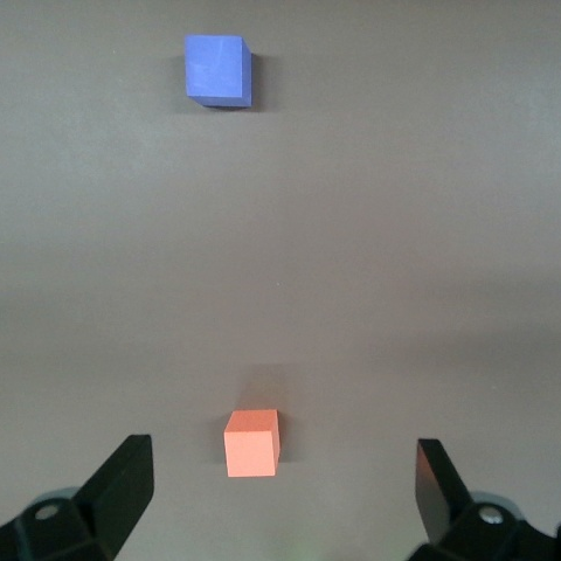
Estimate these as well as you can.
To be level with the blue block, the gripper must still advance 33.7 centimetres.
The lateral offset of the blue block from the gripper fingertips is 9.1 centimetres left.
